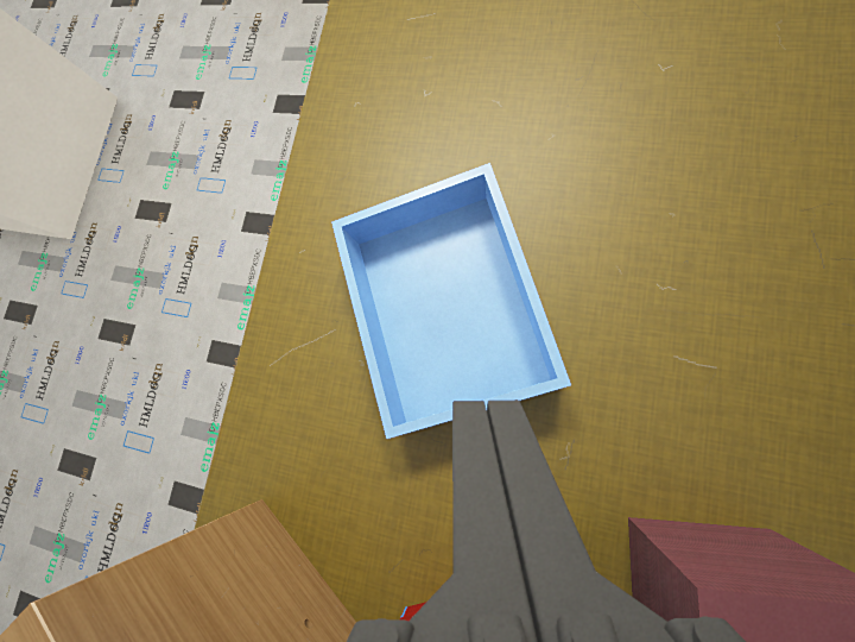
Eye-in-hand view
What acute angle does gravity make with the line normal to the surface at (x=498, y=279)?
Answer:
0 deg
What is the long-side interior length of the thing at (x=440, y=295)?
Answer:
107 millimeters
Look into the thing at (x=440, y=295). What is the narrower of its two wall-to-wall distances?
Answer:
79 millimeters
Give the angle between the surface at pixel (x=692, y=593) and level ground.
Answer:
89 deg
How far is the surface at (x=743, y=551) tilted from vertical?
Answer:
0 deg
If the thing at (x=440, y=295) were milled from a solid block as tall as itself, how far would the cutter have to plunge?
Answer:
27 millimeters
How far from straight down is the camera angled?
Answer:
15 deg
